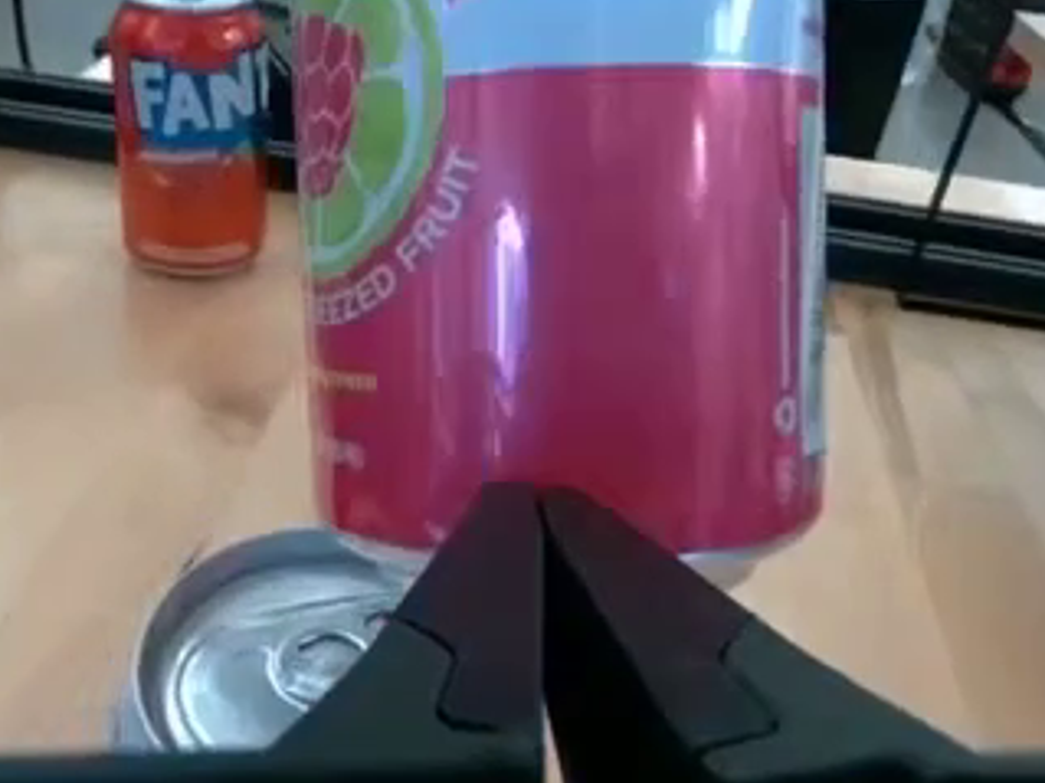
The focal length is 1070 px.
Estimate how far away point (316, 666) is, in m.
0.143
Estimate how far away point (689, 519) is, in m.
0.110
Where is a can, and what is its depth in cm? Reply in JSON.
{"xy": [565, 165], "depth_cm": 10.6}
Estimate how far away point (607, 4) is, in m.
0.104
